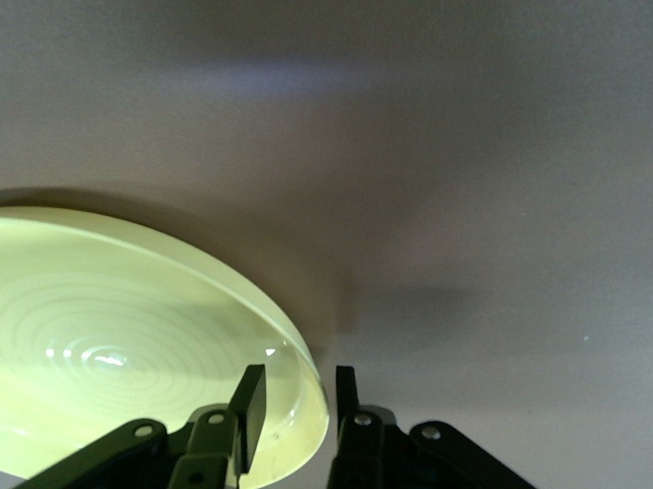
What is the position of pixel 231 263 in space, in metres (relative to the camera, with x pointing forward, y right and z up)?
(0.135, -0.033, -0.006)

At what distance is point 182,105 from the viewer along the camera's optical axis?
4.06 inches

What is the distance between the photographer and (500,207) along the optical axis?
0.391 feet

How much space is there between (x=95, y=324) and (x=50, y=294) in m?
0.019

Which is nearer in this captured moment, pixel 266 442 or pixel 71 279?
pixel 71 279

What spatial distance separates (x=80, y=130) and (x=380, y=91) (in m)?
0.082

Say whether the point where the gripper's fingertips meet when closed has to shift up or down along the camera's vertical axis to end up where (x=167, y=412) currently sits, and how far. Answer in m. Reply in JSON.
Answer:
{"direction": "down", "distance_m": 0.020}

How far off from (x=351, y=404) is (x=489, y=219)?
0.242 feet

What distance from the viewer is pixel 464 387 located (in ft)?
0.573

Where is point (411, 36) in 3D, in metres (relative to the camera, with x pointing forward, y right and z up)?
(0.092, 0.019, 0.049)

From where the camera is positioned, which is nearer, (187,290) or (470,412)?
(187,290)

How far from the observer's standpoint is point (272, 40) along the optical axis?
0.306 ft

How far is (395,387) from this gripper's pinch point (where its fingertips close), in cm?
4.2

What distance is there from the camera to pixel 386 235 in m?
0.127

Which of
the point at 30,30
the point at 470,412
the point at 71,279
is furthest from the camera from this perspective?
the point at 470,412

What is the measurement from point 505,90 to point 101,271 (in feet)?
0.444

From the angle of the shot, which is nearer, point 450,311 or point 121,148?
point 121,148

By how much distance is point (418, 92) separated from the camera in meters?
0.100

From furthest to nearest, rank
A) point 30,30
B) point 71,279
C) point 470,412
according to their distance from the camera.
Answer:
point 470,412
point 71,279
point 30,30

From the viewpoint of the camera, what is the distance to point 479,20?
0.090 metres

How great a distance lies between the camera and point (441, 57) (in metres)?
0.095

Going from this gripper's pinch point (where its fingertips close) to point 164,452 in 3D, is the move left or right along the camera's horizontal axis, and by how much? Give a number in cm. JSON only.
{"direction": "left", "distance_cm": 3.5}

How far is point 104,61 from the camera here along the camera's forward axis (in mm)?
97

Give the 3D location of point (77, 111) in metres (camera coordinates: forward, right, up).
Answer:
(0.105, -0.067, 0.036)

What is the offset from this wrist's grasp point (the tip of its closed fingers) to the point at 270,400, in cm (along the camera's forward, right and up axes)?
(1.5, -1.6, -1.1)

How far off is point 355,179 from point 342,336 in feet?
0.226

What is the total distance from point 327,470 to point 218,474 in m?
0.161
